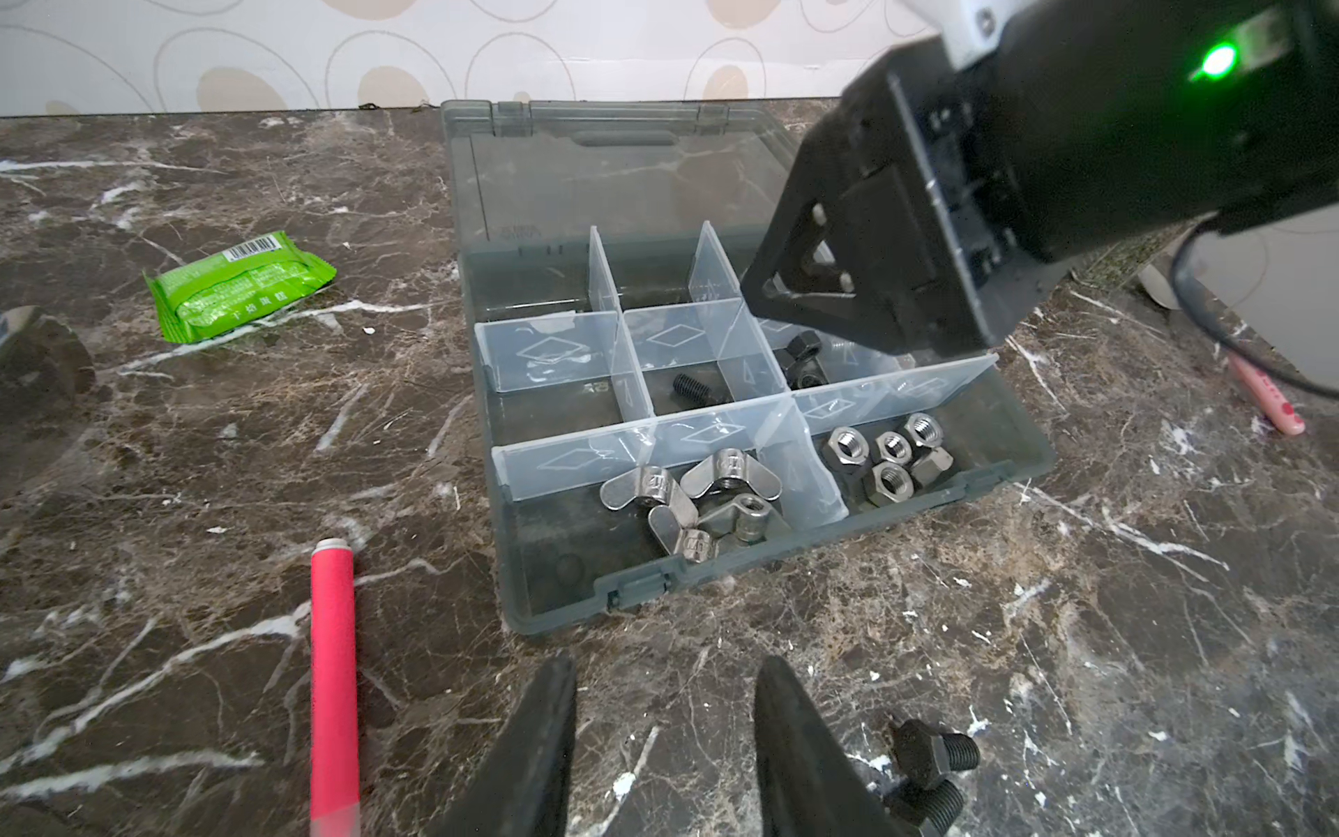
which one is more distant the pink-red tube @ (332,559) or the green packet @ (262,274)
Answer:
Looks like the green packet.
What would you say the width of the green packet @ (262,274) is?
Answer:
Roughly 4.0 centimetres.
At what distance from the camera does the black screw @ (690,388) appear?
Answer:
It's 29.2 centimetres away.
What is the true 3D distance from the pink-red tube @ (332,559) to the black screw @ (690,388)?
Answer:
Around 19.8 centimetres, point to point.
